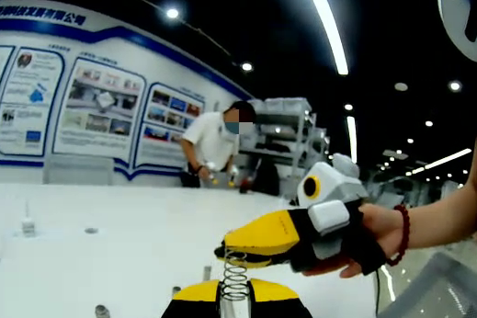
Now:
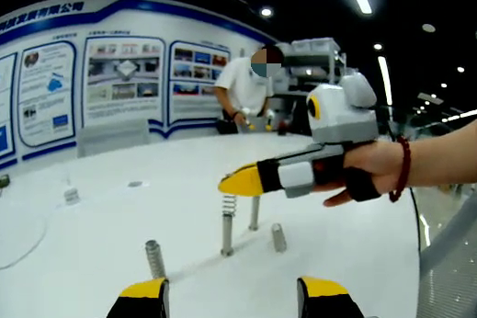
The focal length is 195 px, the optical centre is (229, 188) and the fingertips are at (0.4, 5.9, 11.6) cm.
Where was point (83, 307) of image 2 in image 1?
out of view
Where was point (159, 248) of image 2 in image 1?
[108, 313]
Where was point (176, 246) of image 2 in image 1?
[125, 308]
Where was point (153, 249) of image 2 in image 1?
[102, 314]
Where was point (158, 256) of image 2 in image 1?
out of view
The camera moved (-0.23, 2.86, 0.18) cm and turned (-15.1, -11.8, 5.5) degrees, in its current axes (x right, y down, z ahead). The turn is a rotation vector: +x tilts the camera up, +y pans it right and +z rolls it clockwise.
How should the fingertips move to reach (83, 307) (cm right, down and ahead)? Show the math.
In image 1: out of view, so can't triangulate
Estimated depth ≈ 13.7 cm
Right of the camera ≈ -16.0 cm
Down from the camera ≈ 12.9 cm
From the fingertips = (right, down, depth) - fingertips = (-16.0, 12.9, 13.7) - (0.4, 5.9, 11.6) = (-16.4, 7.0, 2.1) cm
Between the fingers? no
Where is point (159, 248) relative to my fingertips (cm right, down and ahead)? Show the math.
In image 1: (108, 313)
Lens distortion: too large to triangulate
Estimated depth ≈ 17.9 cm
Right of the camera ≈ -7.0 cm
Down from the camera ≈ 6.0 cm
From the fingertips = (right, down, depth) - fingertips = (-7.0, 6.0, 17.9) - (0.4, 5.9, 11.6) = (-7.4, 0.1, 6.3) cm
Between the fingers? no
